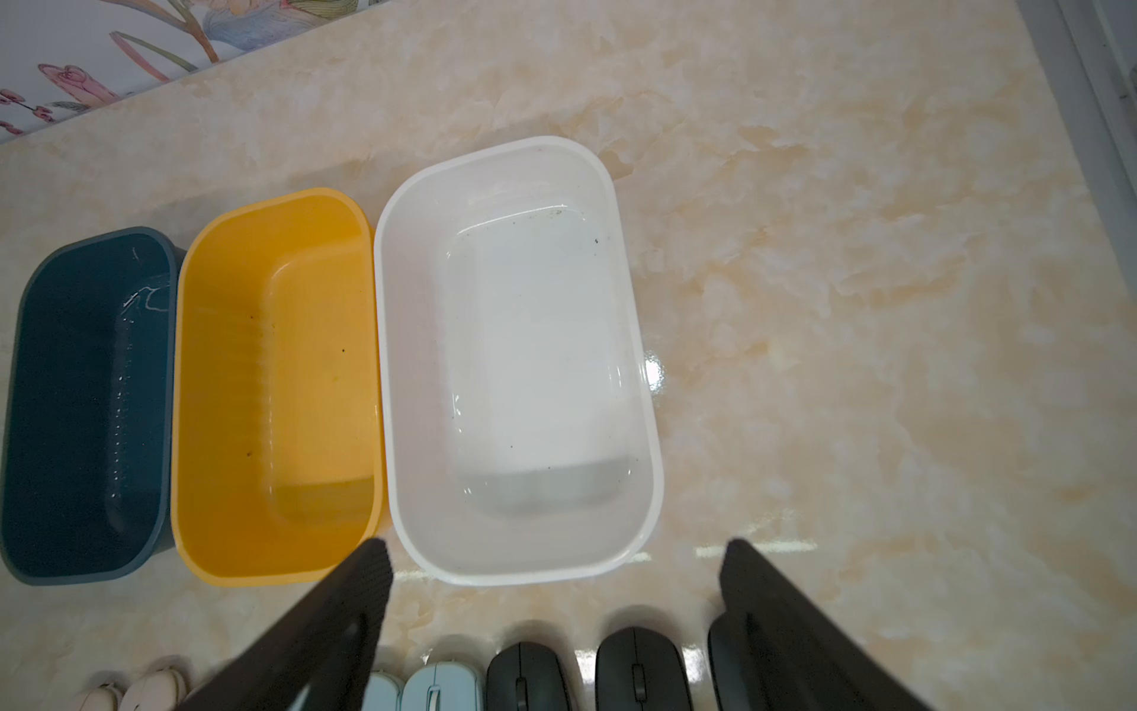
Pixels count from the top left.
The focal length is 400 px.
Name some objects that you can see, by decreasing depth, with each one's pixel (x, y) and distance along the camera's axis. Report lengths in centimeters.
1. yellow plastic bin: [278, 455], 33.0 cm
2. white plastic bin: [522, 445], 29.2 cm
3. black computer mouse: [638, 669], 23.9 cm
4. black computer mouse: [726, 660], 23.1 cm

